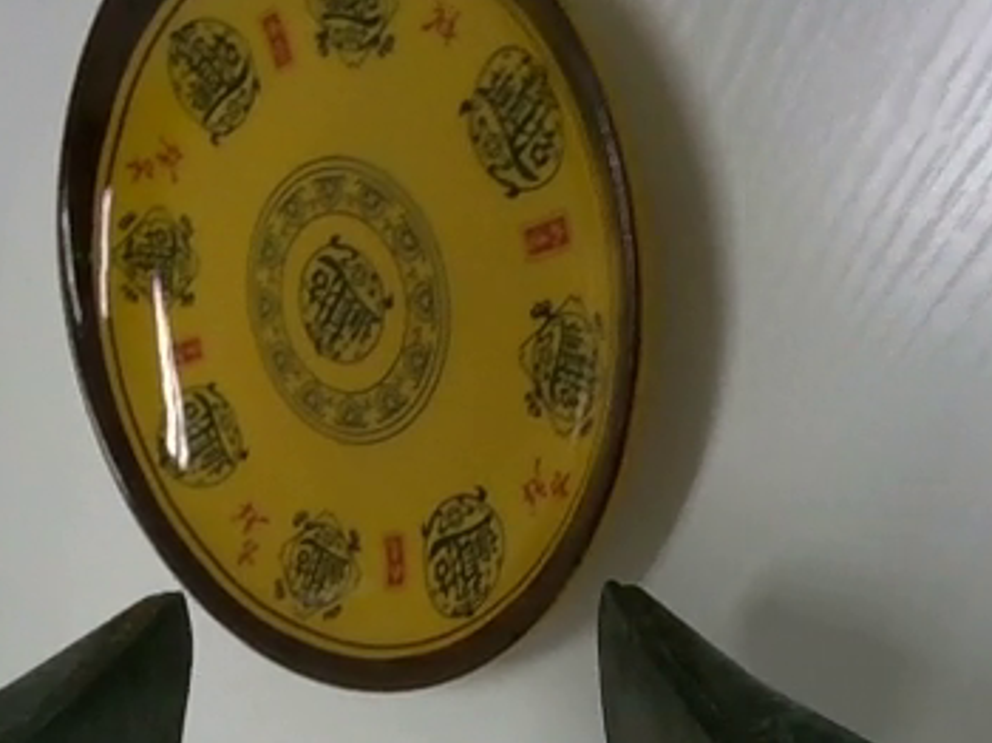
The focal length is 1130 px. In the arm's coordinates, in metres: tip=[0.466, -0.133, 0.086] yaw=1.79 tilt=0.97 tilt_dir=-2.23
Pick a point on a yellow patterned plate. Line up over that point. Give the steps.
Yellow patterned plate: at (350, 228)
Spot straight below the gripper: (588, 550)
Gap right in the picture: about -0.054 m
Gap up in the picture: about 0.053 m
Picture right, in the arm's axes = (cos(yaw), sin(yaw)) = (cos(1.79), sin(1.79)) = (-0.217, 0.976)
Picture up, in the arm's axes = (-sin(yaw), cos(yaw)) = (-0.976, -0.217)
Move = gap right * picture right + gap up * picture up = -0.054 * (-0.217, 0.976) + 0.053 * (-0.976, -0.217) = (-0.040, -0.064) m
Target = tip + move = (0.466, -0.133) + (-0.040, -0.064) = (0.426, -0.197) m
Length of the move = sqrt((-0.040)^2 + (-0.064)^2) = 0.075 m
Already lined up (within 0.02 m)? 0.075 >= 0.02, so no
